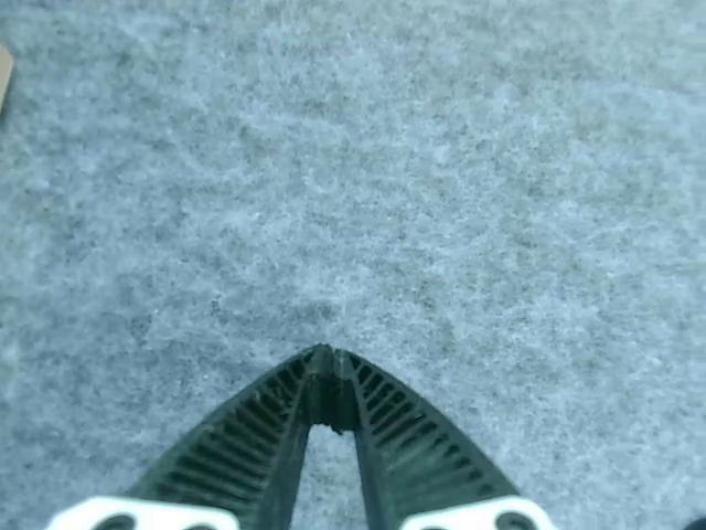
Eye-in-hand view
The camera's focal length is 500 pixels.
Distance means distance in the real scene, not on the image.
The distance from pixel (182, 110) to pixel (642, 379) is 6.2 inches.
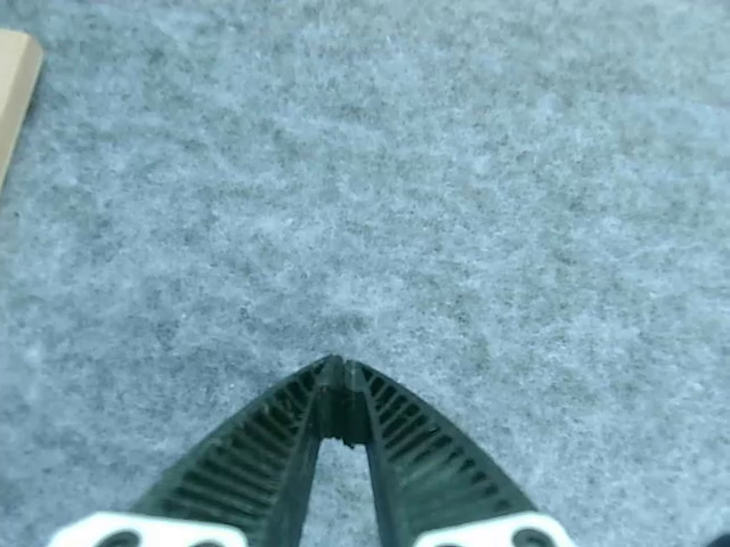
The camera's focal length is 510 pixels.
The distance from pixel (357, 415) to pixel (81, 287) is 3.4 inches.
